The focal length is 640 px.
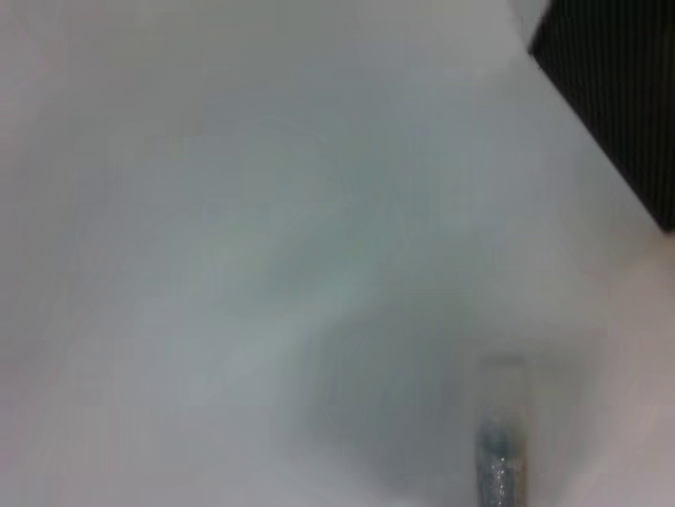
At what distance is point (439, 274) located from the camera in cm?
20.1

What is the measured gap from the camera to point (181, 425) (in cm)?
20.4

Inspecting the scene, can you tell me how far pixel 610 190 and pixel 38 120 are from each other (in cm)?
18.7

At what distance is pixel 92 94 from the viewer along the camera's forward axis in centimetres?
21.5

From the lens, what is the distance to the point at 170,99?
0.213 metres

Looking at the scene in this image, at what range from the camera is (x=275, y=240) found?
0.206 metres

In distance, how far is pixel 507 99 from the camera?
0.204 metres

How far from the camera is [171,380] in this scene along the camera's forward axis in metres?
0.205

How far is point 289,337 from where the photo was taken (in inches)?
8.00

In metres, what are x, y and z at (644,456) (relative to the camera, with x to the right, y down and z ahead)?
(0.089, 0.060, 0.191)

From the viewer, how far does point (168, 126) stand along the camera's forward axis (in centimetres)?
21.2

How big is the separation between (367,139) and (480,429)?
3.82 inches

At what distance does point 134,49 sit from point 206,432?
0.420 feet

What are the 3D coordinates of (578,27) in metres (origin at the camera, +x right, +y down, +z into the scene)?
(0.064, -0.062, 0.177)

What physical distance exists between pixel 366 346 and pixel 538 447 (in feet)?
0.195

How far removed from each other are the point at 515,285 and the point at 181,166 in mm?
114

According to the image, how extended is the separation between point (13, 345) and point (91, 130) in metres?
0.075

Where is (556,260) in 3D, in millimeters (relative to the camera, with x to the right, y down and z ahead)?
(66, 2, 199)
